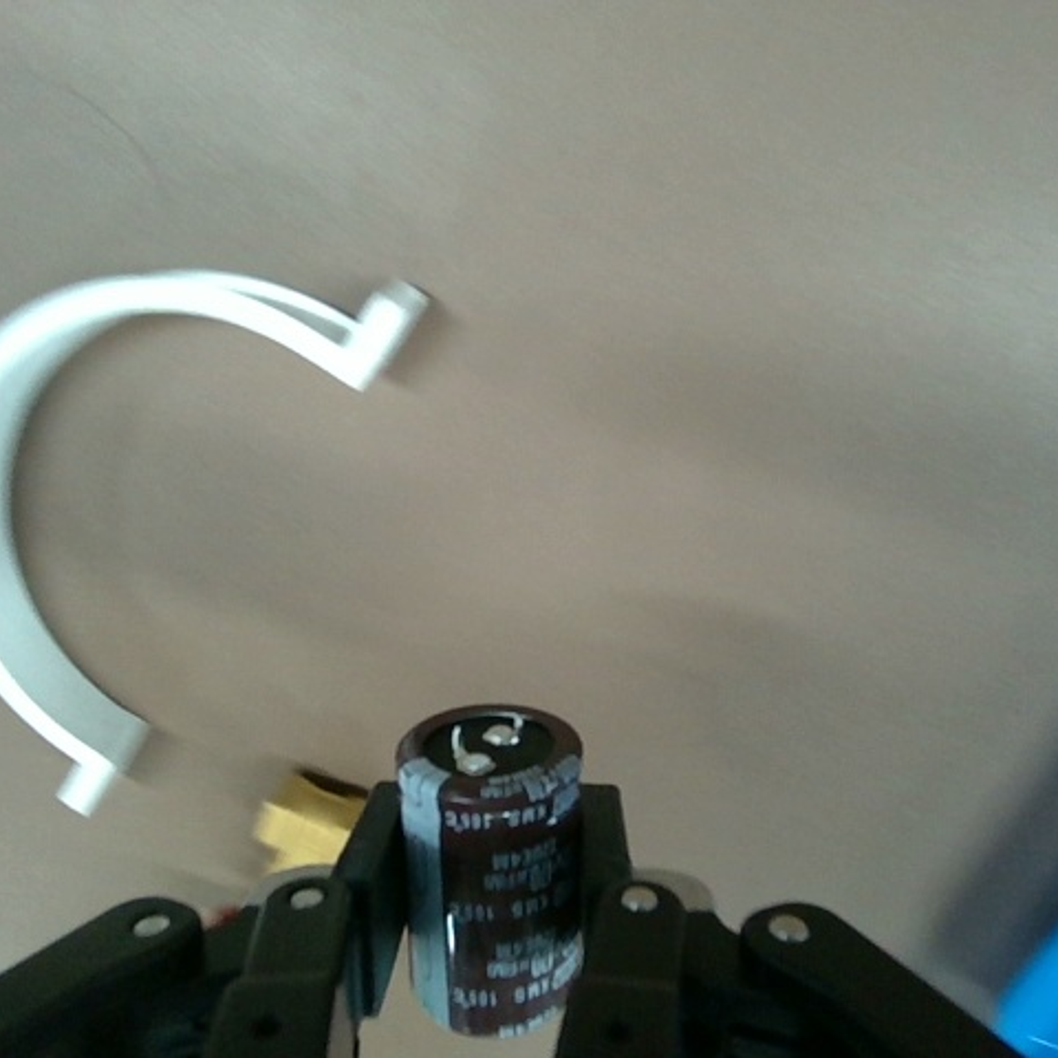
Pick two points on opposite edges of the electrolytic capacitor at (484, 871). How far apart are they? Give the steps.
Physical size ~ 2.6 cm
Edges: (409, 872), (579, 870)
Size in pixels = sqrt((579 - 409)**2 + (872 - 870)**2) = 170 px
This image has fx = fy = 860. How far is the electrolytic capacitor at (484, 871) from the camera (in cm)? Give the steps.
Distance from the camera = focal length * physical size / size in pixels = 860 * 2.6 / 170 = 13.2 cm
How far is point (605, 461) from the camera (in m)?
0.251
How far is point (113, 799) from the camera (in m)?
0.302
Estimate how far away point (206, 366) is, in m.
0.249
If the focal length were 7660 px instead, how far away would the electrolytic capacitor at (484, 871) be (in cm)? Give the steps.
Distance from the camera = focal length * physical size / size in pixels = 7660 * 2.6 / 170 = 117.2 cm
